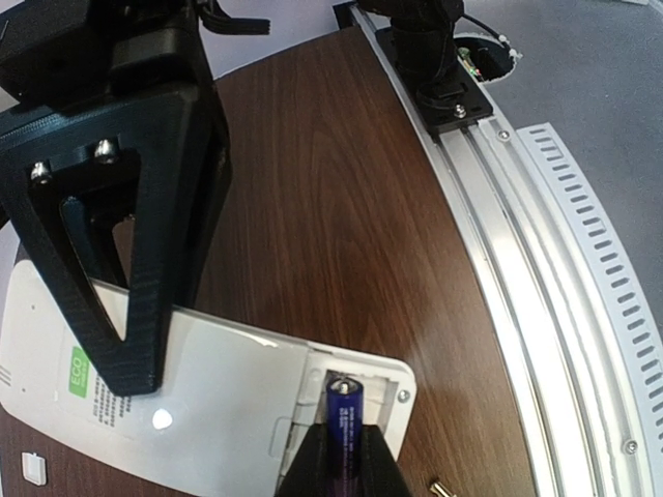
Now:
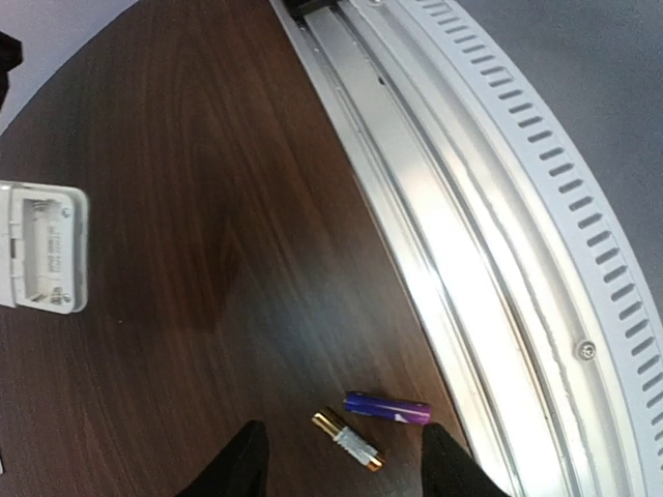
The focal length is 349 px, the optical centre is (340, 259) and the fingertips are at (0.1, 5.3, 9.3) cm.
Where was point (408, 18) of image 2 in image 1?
[528, 157]
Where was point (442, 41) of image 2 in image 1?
[555, 188]
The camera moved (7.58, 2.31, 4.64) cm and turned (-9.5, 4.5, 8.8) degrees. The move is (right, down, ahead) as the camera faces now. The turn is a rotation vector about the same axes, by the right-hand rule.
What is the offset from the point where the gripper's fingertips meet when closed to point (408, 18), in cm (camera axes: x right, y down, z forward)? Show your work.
Match in image 1: (528, 157)
Lens distortion: too large to triangulate
Depth by eye ≈ 21.2 cm
Right of the camera ≈ 5.0 cm
Down from the camera ≈ -17.8 cm
Offset = (right, down, depth) − fingertips = (5.0, -17.8, 21.2) − (0.1, 5.3, 9.3) = (4.9, -23.1, 11.9) cm
Between the fingers? no
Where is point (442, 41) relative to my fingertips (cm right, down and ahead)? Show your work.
Match in image 1: (555, 188)
Lens distortion: too large to triangulate
Depth by eye ≈ 20.1 cm
Right of the camera ≈ 7.0 cm
Down from the camera ≈ -14.9 cm
Offset = (right, down, depth) − fingertips = (7.0, -14.9, 20.1) − (0.1, 5.3, 9.3) = (6.9, -20.2, 10.8) cm
Between the fingers? no
